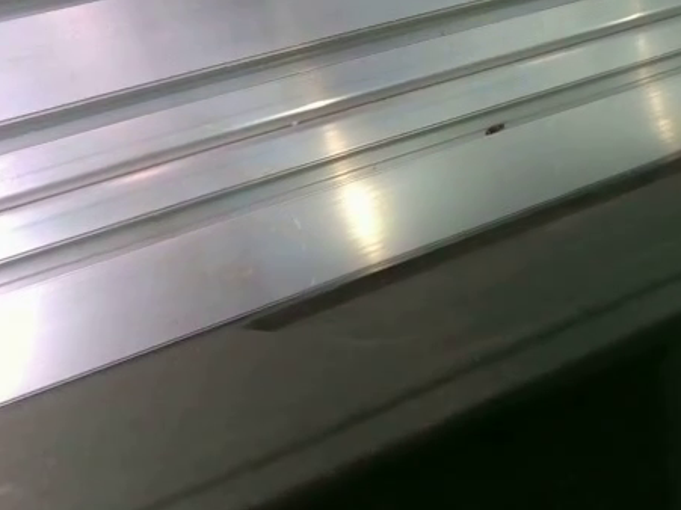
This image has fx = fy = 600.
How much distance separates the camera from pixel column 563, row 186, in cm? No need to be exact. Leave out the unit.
23
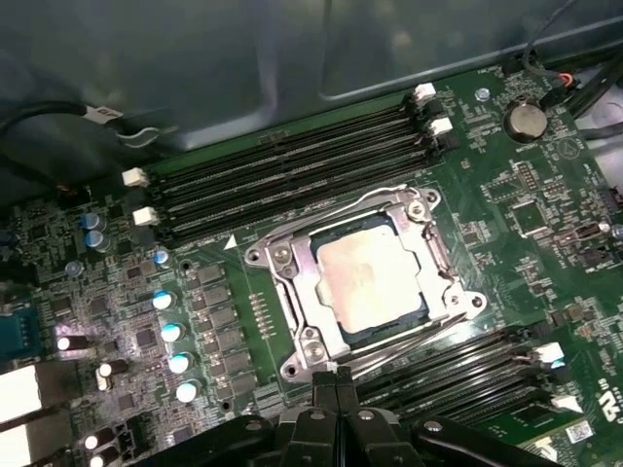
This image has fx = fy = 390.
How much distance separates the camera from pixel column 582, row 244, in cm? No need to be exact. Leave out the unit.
20
